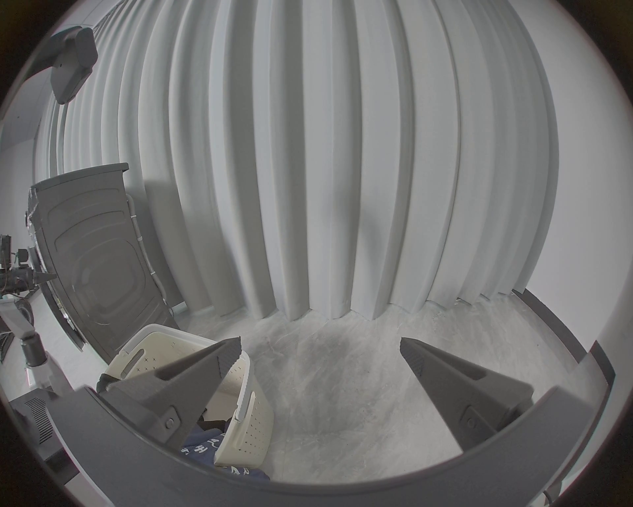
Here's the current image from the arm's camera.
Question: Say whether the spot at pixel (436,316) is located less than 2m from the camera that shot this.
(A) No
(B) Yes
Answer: B

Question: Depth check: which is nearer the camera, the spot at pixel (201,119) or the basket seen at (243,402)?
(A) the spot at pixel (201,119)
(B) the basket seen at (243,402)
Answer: B

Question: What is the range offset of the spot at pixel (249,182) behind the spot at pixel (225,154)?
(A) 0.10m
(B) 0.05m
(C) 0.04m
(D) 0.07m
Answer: A

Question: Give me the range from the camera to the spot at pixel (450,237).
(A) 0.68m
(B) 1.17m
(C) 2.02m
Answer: A

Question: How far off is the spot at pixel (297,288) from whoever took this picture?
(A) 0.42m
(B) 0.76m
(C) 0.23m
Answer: B

